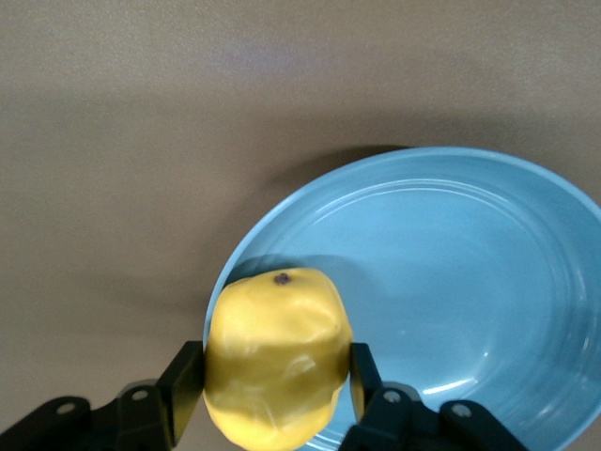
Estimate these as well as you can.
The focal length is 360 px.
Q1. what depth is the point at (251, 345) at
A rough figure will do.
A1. I'd say 5 in.

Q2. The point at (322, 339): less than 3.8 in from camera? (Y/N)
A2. N

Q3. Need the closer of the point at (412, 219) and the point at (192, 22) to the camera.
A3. I'd say the point at (192, 22).

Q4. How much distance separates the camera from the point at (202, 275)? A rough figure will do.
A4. Roughly 7 in from the viewpoint.

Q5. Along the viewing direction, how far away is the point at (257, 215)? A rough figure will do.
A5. Estimated at 7 in.

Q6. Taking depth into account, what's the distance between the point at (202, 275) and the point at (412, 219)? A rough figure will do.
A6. Best guess: 4 in.

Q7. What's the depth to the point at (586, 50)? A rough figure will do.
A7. 6 in, roughly.

